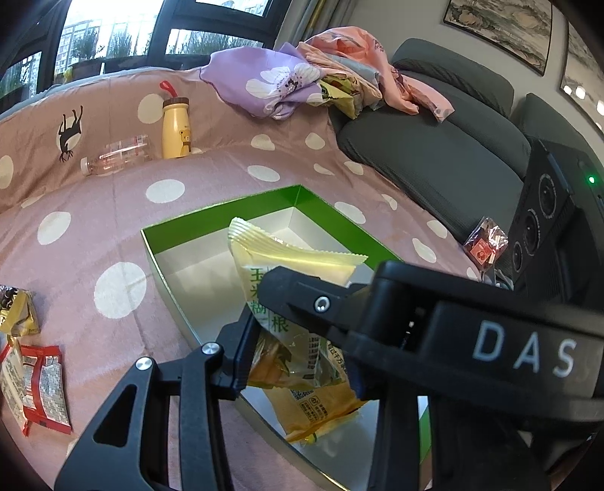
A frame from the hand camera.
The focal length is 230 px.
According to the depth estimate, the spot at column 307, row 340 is 3.8 inches from the camera.
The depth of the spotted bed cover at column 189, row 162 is 15.8 inches.
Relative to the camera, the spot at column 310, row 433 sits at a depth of 4.5 inches.
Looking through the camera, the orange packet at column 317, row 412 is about 4.7 inches away.
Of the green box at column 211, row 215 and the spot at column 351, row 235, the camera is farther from the spot at column 351, row 235.
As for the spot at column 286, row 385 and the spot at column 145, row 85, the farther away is the spot at column 145, row 85.
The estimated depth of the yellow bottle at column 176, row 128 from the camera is 15.3 inches.
